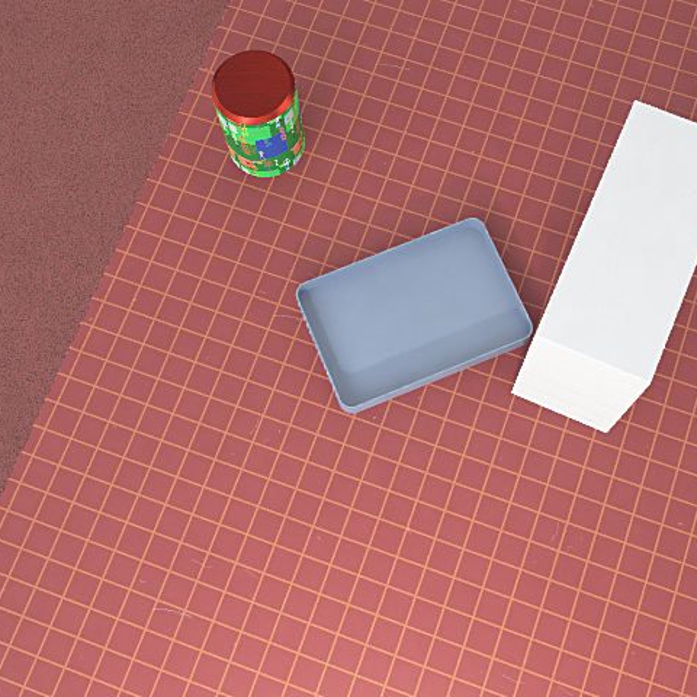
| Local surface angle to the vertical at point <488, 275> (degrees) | 90 |
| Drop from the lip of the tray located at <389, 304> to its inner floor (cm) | 1.7 |
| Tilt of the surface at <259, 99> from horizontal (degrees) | 0 |
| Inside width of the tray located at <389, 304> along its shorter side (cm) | 12.4 |
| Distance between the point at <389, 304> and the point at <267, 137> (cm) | 18.6 |
